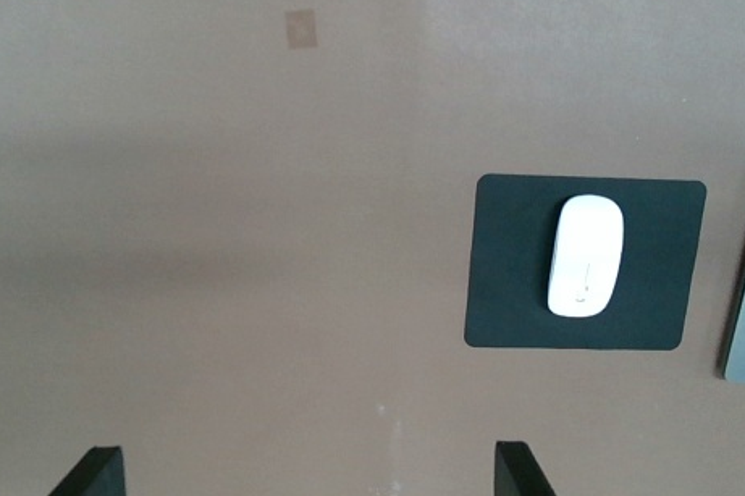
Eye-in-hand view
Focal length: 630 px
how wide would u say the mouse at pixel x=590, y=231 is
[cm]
6.1
